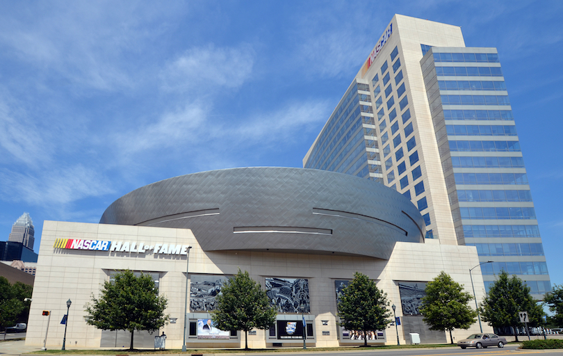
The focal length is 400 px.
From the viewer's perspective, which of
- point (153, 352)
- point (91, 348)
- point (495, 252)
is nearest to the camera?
point (153, 352)

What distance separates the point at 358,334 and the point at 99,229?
32.3m

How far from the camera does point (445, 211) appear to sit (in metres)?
78.3

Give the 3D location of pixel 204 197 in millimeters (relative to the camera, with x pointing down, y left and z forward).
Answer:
(2269, 9201, 47656)

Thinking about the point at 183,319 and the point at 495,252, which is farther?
the point at 495,252

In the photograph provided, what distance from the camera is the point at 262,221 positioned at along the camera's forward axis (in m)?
46.5

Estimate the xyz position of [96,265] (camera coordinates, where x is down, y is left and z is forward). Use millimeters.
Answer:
(9425, 19857, 43031)

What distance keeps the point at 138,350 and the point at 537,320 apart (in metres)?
44.6

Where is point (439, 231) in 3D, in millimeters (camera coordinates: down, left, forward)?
(10100, -30036, 76250)

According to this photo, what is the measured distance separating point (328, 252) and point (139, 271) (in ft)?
72.5

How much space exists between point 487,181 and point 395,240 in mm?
35329

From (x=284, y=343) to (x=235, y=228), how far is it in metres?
14.4

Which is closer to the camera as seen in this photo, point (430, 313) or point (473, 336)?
point (473, 336)

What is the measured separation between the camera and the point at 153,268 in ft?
147

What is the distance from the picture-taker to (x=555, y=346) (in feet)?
100

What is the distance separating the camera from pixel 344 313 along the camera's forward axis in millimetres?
44438

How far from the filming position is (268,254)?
49.7 m

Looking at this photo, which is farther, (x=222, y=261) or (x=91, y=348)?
(x=222, y=261)

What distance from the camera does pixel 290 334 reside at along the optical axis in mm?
46594

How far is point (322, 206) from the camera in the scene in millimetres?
48156

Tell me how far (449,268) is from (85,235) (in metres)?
47.0

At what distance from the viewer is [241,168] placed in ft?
156

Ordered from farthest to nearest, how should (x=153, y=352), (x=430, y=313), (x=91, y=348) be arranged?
(x=430, y=313), (x=91, y=348), (x=153, y=352)
